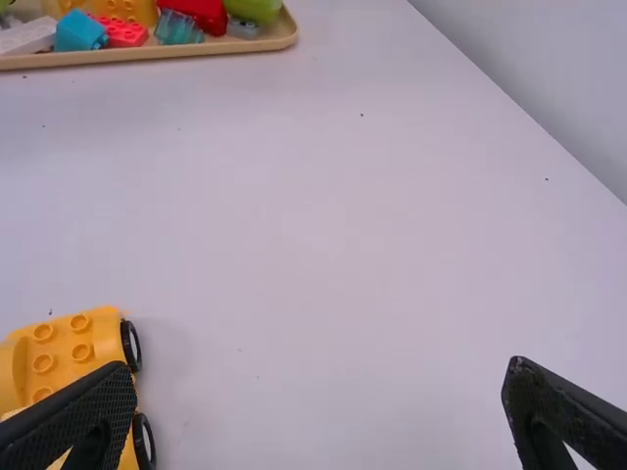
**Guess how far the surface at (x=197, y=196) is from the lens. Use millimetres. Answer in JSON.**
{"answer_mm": 276}

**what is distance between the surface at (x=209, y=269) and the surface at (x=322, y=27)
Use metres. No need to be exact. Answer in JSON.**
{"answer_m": 0.35}

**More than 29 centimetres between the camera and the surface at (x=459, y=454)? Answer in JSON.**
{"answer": false}

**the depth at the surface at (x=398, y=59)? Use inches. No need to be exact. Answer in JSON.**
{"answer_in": 17}

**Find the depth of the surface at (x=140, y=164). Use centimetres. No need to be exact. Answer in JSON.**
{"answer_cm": 29}

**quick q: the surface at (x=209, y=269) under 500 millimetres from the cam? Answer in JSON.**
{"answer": true}

